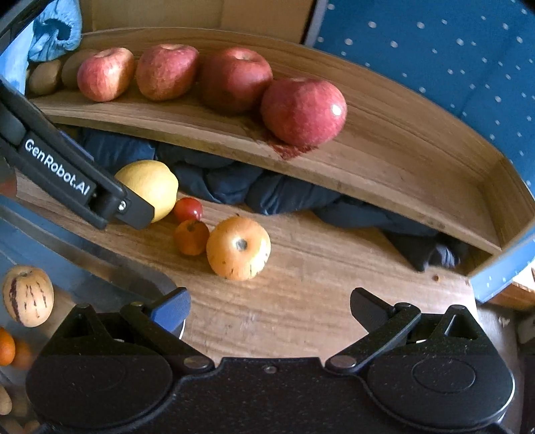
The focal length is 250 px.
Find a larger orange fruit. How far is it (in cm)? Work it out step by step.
Position in the image: (238, 247)
Edge pixels: (227, 278), (249, 219)
Size in pixels = √((249 − 227)² + (278 − 219)²) = 63 px
True size ≈ 4.6 cm
Distance = focal length × true size ÷ size in pixels = 250 × 4.6 ÷ 63 = 18.3 cm
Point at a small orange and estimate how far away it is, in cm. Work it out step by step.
Position in the image: (192, 234)
Edge pixels: (185, 254), (195, 219)
Size in pixels = √((195 − 185)² + (254 − 219)²) = 36 px
True size ≈ 2.9 cm
Distance = focal length × true size ÷ size in pixels = 250 × 2.9 ÷ 36 = 20.1 cm
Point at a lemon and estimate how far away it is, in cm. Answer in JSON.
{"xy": [149, 178], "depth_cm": 17.5}
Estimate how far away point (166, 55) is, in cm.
16.5
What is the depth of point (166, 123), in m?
0.190
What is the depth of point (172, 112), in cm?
20.1
